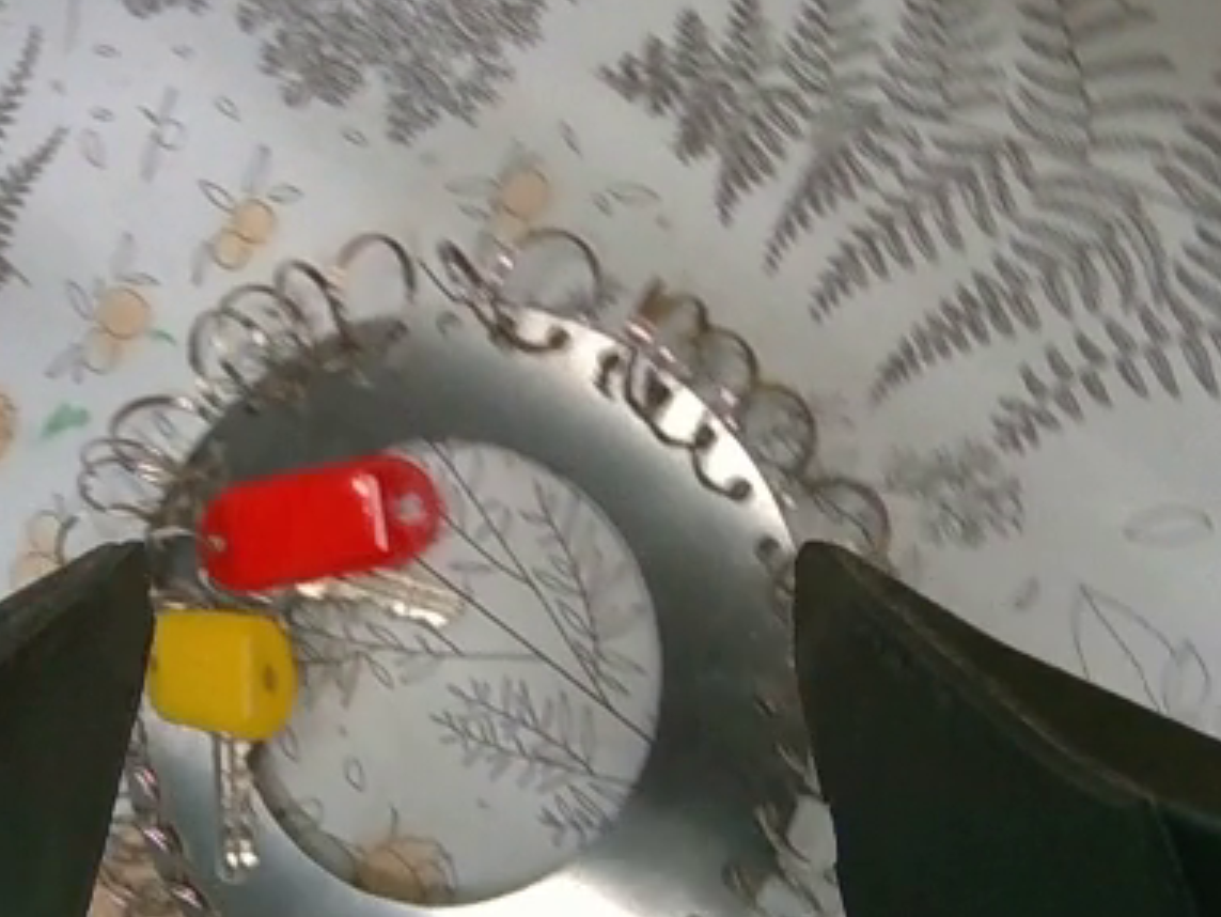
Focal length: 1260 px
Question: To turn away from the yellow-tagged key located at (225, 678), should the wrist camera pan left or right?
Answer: right

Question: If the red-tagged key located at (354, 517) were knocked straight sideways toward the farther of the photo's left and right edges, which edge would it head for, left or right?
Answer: right

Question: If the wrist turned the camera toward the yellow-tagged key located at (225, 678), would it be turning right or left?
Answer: left

